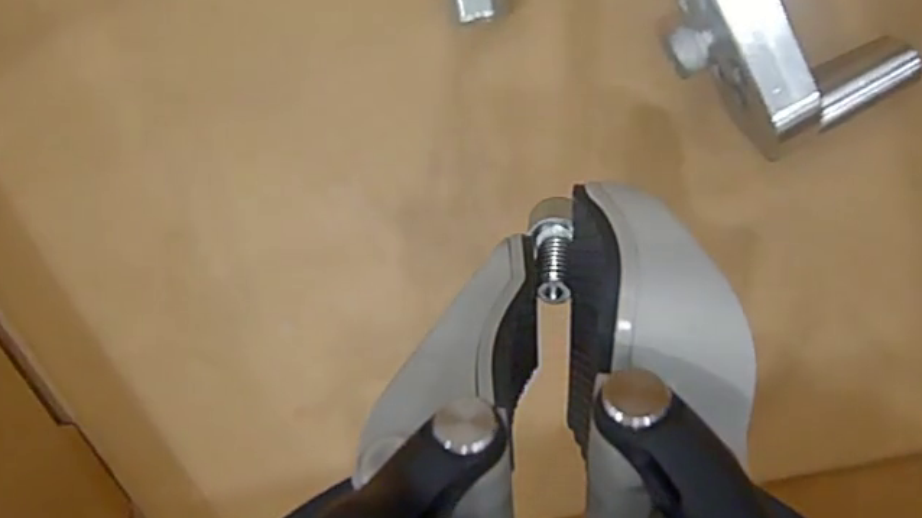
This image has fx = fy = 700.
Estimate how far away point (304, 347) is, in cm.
18.7
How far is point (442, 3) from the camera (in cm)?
14.7
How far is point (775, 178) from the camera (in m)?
0.150
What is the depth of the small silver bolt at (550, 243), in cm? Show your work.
Actual span ≈ 1.9 cm
Opposite edges: (550, 198), (550, 303)
Apparent span = 303 − 198 = 105 px
Distance = focal length × actual span ÷ apparent span = 700 × 1.9 ÷ 105 = 12.7 cm
